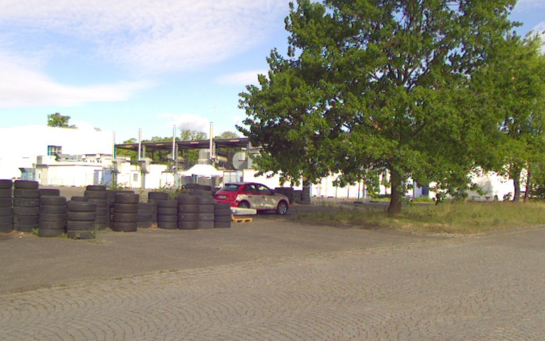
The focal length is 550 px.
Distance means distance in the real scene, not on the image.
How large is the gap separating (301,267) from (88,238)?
4.95m

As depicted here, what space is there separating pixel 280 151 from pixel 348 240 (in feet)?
30.7

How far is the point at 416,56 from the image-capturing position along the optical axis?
22.9 m

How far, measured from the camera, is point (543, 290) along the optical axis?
26.7ft

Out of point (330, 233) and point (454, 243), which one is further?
point (330, 233)

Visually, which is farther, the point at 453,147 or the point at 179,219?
the point at 453,147

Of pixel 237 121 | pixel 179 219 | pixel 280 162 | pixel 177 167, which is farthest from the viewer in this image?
pixel 177 167

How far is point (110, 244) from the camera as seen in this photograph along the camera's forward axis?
421 inches

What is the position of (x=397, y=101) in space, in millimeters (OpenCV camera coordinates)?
(4115, -2215, 19017)

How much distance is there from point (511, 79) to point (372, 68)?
5890mm

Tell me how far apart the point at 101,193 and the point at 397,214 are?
1078 cm

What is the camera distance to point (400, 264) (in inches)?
403

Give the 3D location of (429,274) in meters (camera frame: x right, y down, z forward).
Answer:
(2.47, 1.59, 9.14)

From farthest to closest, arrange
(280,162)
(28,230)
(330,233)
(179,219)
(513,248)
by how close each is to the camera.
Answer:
(280,162) > (179,219) > (330,233) > (513,248) > (28,230)

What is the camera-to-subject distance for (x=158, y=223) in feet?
53.1

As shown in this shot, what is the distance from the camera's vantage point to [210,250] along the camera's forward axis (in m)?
10.9

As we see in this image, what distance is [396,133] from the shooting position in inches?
888

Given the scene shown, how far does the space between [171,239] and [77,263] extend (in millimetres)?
3538

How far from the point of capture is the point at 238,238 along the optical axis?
43.2ft

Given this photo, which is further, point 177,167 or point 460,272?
point 177,167

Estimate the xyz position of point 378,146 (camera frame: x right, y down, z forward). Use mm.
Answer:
(3317, -728, 18053)

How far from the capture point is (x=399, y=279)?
28.3 ft

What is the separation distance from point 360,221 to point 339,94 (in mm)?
4426
